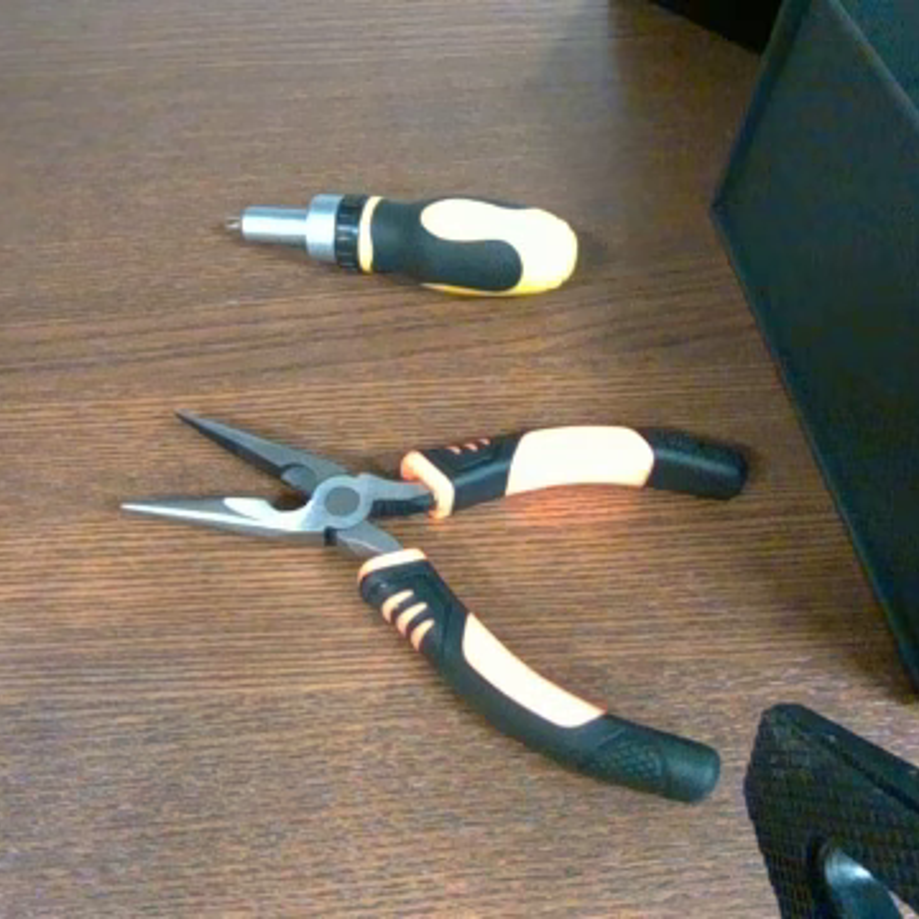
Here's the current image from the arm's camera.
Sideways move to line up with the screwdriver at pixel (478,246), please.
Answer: right: 0.035 metres
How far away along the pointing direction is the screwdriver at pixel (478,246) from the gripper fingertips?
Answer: ~0.183 metres
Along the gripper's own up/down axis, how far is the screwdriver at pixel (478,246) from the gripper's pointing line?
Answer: up: 0.020 metres
